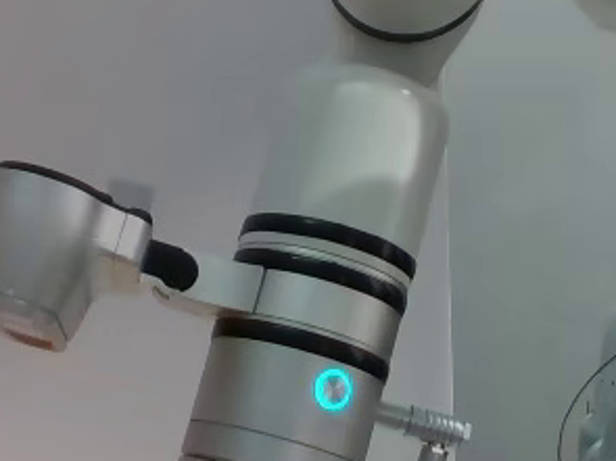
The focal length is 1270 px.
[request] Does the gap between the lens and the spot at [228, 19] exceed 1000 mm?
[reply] No
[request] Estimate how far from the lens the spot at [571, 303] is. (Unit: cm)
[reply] It's roughly 255.5 cm from the lens.
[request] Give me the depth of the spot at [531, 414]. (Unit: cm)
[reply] Looks like 255.2 cm.
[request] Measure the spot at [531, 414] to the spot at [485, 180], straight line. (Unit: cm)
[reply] My estimate is 48.0 cm.
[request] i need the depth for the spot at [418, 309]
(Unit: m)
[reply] 0.795 m or so.
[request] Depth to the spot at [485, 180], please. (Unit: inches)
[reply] It's roughly 101.4 in from the lens.
